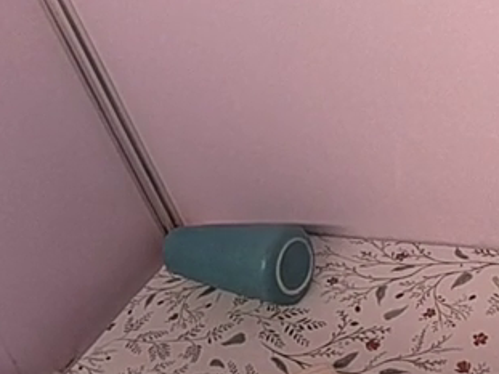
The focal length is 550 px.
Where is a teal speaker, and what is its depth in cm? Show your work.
Location: (262, 262)
Edge pixels: (239, 225), (239, 294)
Apparent size = 294 - 225 = 69 px
True size: about 8.5 cm
Depth = focal length * true size / apparent size = 550 * 8.5 / 69 = 67.8 cm
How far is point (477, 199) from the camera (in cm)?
57.1
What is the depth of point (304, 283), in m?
0.666
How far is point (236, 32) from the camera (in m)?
0.619
